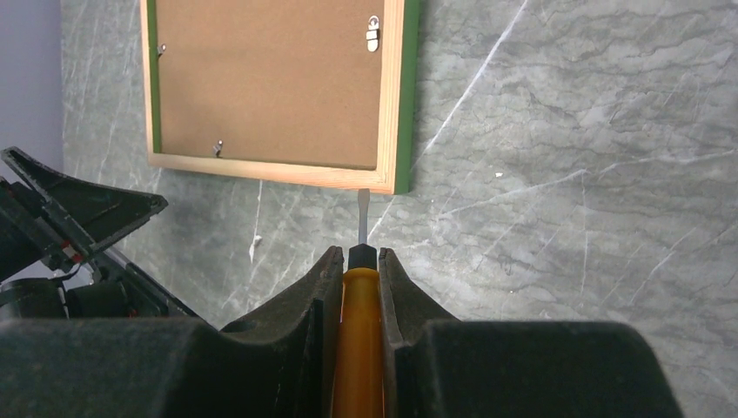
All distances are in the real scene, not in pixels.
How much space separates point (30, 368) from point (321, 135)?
0.274m

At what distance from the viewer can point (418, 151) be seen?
0.855 ft

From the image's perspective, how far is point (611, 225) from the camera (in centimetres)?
20.1

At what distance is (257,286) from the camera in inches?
14.76

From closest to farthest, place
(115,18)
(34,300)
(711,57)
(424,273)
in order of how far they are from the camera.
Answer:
1. (711,57)
2. (424,273)
3. (34,300)
4. (115,18)

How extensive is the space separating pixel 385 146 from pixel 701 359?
205 millimetres

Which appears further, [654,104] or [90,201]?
[90,201]

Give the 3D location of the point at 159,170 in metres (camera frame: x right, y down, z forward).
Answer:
(-0.264, -0.045, 0.458)

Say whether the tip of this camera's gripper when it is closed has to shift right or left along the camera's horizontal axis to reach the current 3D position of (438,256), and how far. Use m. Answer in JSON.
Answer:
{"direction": "right", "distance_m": 0.049}

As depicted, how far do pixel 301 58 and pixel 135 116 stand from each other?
30.9cm

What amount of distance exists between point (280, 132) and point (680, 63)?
0.267 meters

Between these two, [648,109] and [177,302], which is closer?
[648,109]

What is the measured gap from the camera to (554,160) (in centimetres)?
21.4

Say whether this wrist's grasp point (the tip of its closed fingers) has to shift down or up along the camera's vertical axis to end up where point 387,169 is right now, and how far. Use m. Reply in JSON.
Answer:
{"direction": "up", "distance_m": 0.044}

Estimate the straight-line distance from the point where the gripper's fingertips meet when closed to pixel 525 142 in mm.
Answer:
131

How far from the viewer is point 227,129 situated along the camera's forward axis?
358 mm

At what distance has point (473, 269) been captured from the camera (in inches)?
9.73

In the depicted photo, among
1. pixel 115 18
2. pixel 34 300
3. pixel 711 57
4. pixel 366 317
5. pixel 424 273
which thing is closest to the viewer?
pixel 366 317

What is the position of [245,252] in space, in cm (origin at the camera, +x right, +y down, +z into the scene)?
(-13.1, 4.5, 38.0)

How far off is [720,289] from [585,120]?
10.3cm

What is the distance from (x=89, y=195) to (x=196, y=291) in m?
0.161

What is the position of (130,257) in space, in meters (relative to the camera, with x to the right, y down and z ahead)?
(-0.349, 0.071, 0.532)

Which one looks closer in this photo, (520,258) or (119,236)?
(520,258)

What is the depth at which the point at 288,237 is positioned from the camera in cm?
34.3

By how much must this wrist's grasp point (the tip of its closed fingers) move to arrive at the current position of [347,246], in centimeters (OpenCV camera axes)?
(-1.7, 1.3, 15.5)

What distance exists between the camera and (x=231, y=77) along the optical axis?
348 mm

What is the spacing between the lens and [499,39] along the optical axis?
223mm
